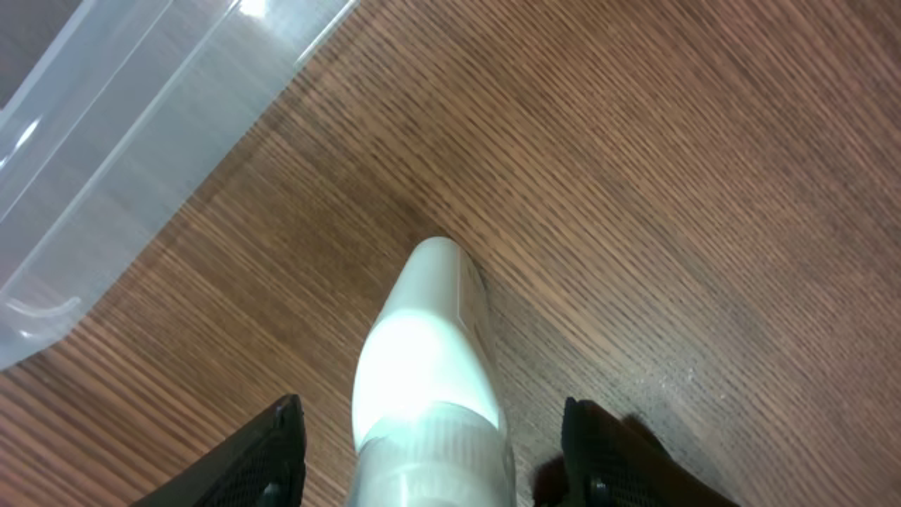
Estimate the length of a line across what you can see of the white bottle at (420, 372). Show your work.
Physical span ≈ 2.9 cm
Endpoints: (356, 372), (493, 372)
Span in pixels = 493 − 356 = 137 px
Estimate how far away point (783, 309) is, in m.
0.183
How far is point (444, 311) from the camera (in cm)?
10.7
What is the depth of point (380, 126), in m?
0.171
